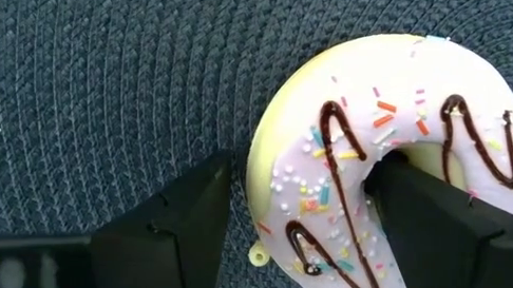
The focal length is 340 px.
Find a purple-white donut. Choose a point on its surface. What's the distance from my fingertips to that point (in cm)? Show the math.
Where the fingertips would meet: pixel (306, 167), depth ≈ 11.0 cm
Purple-white donut: pixel (398, 115), depth ≈ 8.4 cm
Forward = object depth - fingertip depth = 8.4 - 11.0 = -2.6 cm
Right of the fingertips ≈ 2.0 cm
Down from the fingertips ≈ -1.7 cm
Straight-line distance = √(forward² + right² + down²) = √((-2.6)² + 2.0² + (-1.7)²) = 3.7 cm
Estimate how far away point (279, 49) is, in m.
0.105
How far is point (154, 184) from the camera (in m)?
0.108
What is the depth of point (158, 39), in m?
0.100
